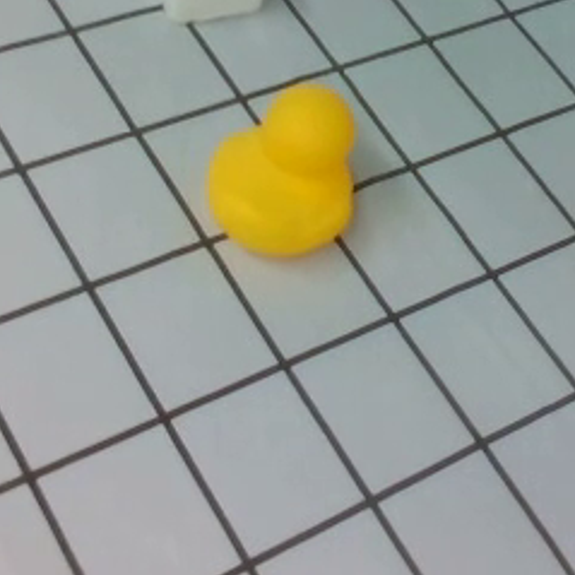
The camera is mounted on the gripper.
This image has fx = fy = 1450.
Prompt: Can the hand, opened 3 centimetres, get around the yellow duck? (Y/N)
Response: N.

